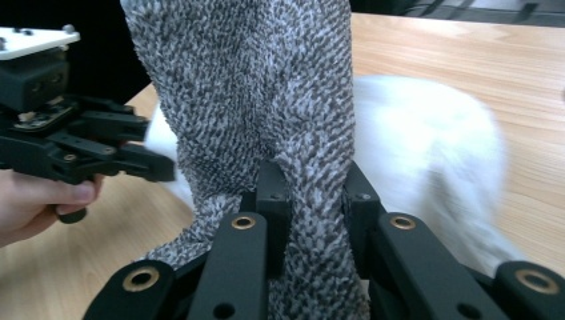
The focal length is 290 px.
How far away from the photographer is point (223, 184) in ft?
0.359

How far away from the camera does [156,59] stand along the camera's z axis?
0.092 meters

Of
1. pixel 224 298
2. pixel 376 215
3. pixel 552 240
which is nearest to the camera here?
pixel 224 298

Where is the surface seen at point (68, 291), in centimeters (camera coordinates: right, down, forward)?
(-21.4, 13.2, 28.8)

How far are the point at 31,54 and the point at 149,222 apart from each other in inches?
7.18

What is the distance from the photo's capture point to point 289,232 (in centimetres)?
8.0

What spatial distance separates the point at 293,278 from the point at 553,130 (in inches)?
10.13

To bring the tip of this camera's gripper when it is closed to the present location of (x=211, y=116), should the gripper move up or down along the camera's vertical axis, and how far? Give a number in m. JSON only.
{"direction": "up", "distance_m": 0.021}

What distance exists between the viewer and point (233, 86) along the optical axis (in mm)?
99

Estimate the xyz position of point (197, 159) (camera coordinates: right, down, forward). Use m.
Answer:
(-0.030, 0.000, 0.105)

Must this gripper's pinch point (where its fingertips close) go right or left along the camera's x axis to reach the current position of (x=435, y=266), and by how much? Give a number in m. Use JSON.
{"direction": "right", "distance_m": 0.022}

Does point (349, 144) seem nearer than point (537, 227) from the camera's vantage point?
Yes

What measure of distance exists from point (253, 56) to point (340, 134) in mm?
39

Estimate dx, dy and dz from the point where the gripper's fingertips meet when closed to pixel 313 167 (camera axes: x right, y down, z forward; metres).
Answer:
(0.000, -0.004, -0.031)

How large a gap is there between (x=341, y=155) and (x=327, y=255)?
0.091 feet

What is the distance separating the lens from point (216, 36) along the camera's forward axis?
0.094 meters

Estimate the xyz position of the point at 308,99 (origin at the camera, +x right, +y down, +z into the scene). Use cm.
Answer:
(0.8, -1.8, 8.5)

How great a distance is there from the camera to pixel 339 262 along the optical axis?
0.076 meters

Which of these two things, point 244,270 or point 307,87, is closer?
point 244,270

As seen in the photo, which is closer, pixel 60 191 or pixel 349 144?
pixel 349 144

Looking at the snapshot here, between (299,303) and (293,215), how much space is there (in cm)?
2.3

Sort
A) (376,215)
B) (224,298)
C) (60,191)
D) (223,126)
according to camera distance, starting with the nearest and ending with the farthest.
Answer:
(224,298) < (376,215) < (223,126) < (60,191)

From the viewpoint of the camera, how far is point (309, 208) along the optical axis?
78 mm

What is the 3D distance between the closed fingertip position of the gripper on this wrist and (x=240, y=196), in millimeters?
26

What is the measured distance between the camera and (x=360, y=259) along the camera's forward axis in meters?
0.079

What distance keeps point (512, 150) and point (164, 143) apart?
10.27 inches

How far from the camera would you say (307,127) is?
85 mm
